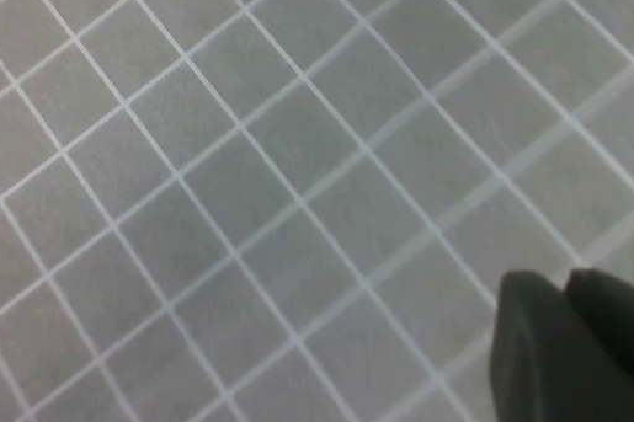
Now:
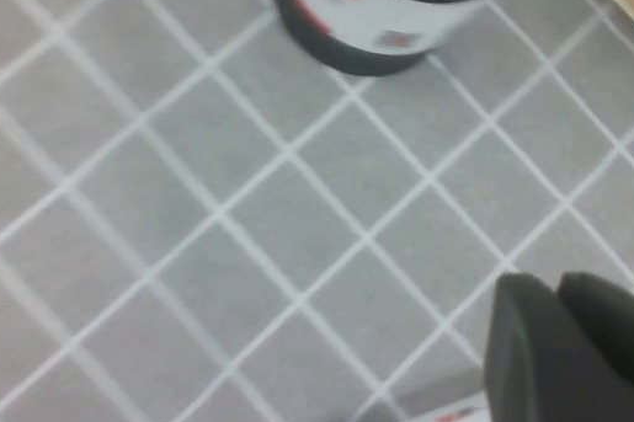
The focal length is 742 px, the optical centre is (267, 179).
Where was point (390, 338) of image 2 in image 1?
[586, 70]
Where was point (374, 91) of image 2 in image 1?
out of view
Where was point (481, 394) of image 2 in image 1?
out of view
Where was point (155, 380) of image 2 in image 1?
[365, 96]
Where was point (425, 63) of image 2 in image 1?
out of view
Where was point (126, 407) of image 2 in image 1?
[340, 115]
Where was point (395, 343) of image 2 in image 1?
[591, 74]
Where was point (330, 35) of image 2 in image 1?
out of view
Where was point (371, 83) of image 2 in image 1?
out of view
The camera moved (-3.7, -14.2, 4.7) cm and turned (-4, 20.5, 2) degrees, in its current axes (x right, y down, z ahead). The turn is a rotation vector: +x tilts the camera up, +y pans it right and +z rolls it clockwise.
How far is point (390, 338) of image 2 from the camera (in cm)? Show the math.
Match in image 1: (586, 70)
Lens distortion: small
With the camera's turn undone = (586, 70) rotated by (4, -20.5, -2) degrees = (300, 21)
Parallax in y = 21 - 338 = -317 px
Pixels from centre = 21 - 179 = -158 px
Depth = (focal length × move down - pixels from centre × move ahead) / parallax = (742 × (-14.2) - (-158) × 4.7) / (-317) = (-10536.4 - (-742.6)) / (-317) = -9793.8 / (-317) = 30.9 cm
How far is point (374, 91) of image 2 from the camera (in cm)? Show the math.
Match in image 1: out of view, so can't triangulate
Depth ≈ 32.6 cm
